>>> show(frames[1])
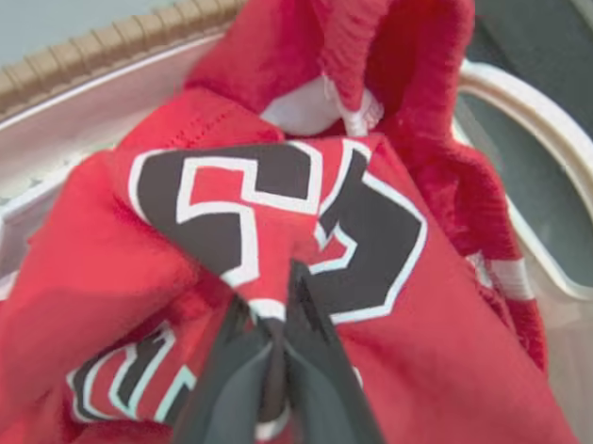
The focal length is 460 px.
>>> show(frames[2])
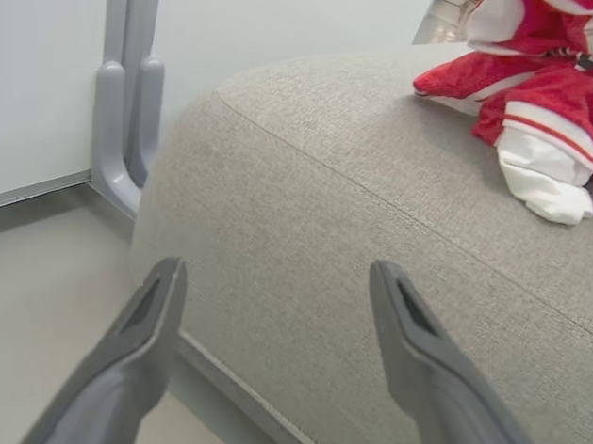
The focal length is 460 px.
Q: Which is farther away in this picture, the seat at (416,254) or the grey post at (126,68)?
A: The grey post.
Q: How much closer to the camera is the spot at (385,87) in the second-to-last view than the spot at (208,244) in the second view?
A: 22.7 cm.
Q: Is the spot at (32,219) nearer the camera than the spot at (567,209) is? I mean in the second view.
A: No.
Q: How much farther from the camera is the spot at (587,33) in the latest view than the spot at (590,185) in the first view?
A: 17.3 cm.
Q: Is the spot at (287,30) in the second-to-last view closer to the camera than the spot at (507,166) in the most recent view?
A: Yes.
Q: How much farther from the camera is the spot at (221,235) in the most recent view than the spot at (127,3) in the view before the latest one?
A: 6.2 cm.
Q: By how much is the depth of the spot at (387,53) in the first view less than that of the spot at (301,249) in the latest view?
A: 18.9 cm.
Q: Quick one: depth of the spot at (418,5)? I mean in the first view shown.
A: 14.1 cm.
